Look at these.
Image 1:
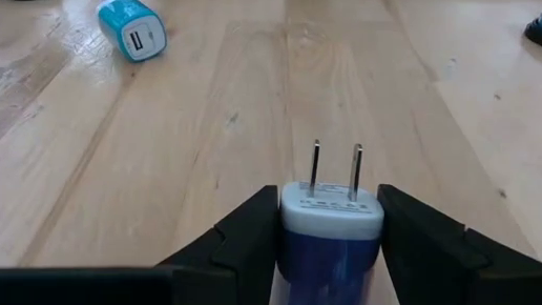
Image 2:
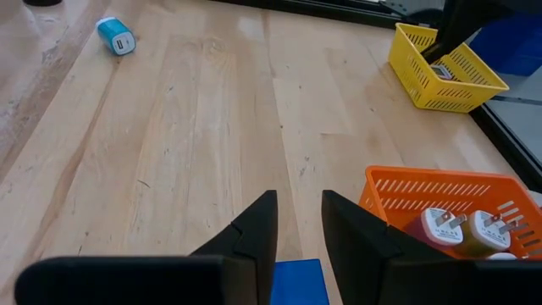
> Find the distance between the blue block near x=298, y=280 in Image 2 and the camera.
19.7 cm
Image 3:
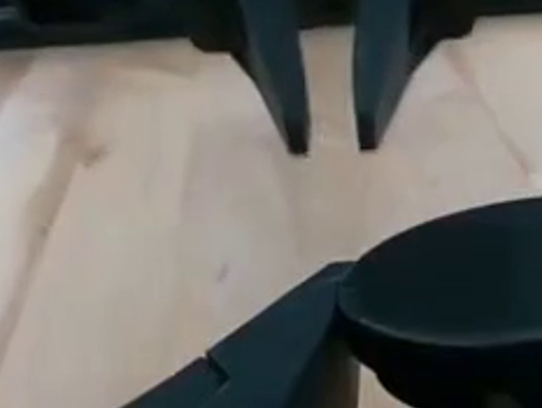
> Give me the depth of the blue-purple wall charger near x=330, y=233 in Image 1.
9.1 cm
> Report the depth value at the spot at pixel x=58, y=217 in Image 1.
14.1 cm
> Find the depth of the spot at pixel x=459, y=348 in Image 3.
7.4 cm
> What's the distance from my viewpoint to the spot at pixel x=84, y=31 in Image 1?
25.7 cm
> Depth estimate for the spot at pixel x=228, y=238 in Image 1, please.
7.1 cm
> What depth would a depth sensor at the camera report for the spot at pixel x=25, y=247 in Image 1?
13.2 cm
